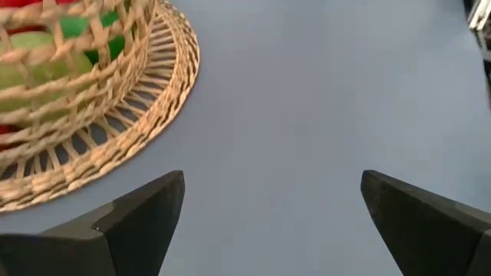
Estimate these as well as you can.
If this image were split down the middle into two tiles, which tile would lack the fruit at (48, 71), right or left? right
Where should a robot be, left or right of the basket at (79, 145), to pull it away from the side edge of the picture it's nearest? right
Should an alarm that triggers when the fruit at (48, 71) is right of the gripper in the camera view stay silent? yes
